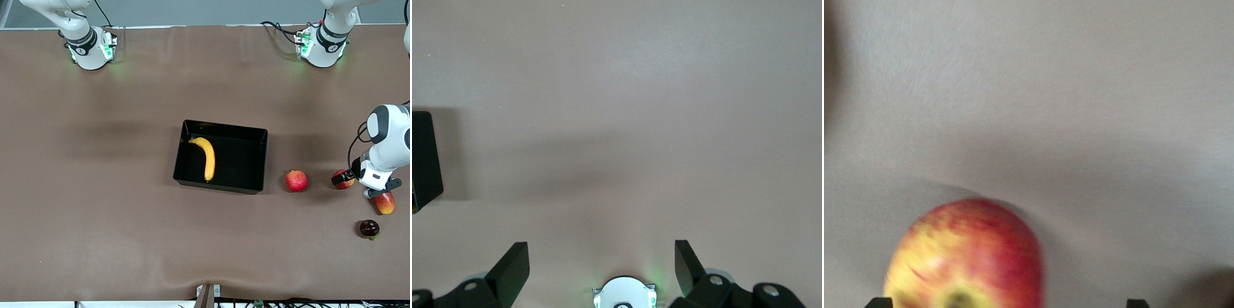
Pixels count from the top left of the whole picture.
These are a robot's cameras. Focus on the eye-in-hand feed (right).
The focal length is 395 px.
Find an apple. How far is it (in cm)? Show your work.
Location: (965, 286)
Endpoints: (884, 290), (1042, 283)
Size in the image = sqrt((1042 - 884)^2 + (290 - 283)^2) = 158 px
Actual size ≈ 6.4 cm
Distance = focal length * actual size / size in the image = 395 * 6.4 / 158 = 16.0 cm
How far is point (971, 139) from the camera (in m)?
0.209
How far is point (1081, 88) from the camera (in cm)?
20.8
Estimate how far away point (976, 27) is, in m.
0.200
